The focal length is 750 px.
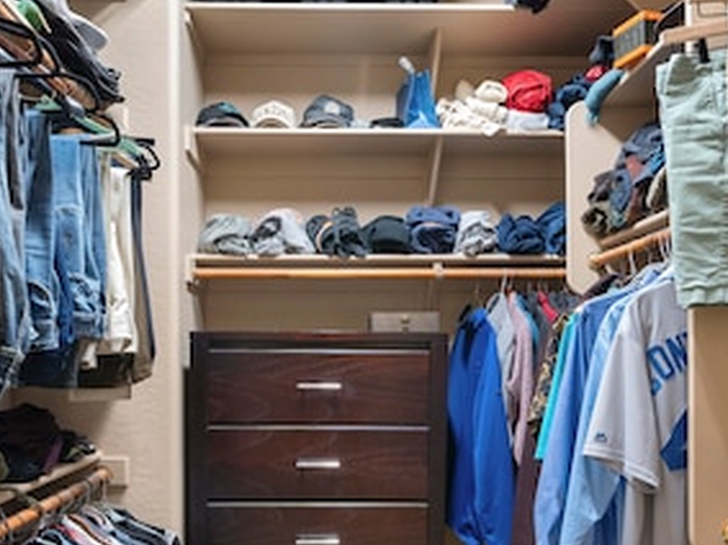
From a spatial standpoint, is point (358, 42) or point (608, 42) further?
point (358, 42)

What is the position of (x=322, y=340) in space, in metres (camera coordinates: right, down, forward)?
(-0.12, 0.20, 2.14)

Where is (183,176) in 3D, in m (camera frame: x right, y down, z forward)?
(-0.55, -0.28, 2.33)

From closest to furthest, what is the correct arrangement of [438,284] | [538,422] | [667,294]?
[667,294]
[538,422]
[438,284]

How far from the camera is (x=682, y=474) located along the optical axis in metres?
1.49

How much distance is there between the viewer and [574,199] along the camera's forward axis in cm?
217

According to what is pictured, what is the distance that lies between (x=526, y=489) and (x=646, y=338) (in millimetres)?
712

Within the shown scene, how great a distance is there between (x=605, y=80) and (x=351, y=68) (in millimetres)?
1085

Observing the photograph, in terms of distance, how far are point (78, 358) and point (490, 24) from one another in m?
1.78

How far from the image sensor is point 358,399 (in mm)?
2132

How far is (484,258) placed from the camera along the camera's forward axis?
96.0 inches

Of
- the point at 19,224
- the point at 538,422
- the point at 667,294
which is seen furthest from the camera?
the point at 538,422

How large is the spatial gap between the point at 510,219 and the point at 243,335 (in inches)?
37.5

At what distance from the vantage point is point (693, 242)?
1317mm

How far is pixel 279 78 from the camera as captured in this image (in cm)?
278

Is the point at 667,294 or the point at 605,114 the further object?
the point at 605,114

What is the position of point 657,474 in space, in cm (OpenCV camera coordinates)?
(58, 40, 146)

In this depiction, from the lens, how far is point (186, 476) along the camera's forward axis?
2109mm

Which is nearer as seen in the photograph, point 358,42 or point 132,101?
point 132,101

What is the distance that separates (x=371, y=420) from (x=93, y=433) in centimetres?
80

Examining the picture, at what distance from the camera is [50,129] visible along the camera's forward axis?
4.66ft

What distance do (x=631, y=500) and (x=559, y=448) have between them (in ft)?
0.87

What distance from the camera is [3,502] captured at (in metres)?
1.41
